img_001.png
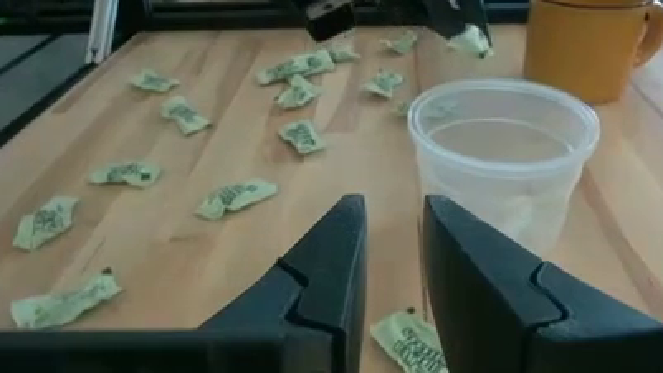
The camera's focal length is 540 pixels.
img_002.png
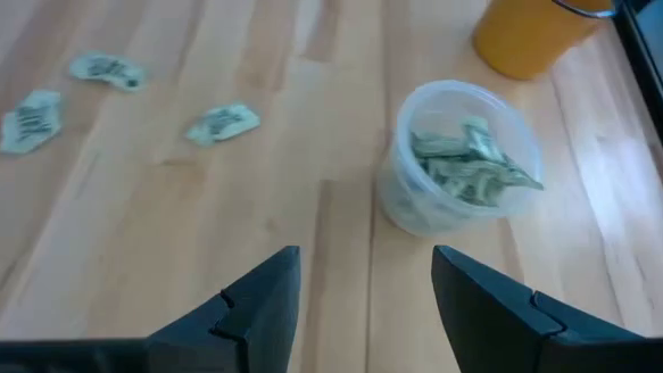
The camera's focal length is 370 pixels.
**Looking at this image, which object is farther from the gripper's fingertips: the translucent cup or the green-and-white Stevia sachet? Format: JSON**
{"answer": "green-and-white Stevia sachet"}

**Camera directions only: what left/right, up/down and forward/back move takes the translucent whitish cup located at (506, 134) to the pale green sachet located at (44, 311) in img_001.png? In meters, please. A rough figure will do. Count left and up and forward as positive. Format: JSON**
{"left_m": 0.27, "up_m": -0.10, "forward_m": -0.06}

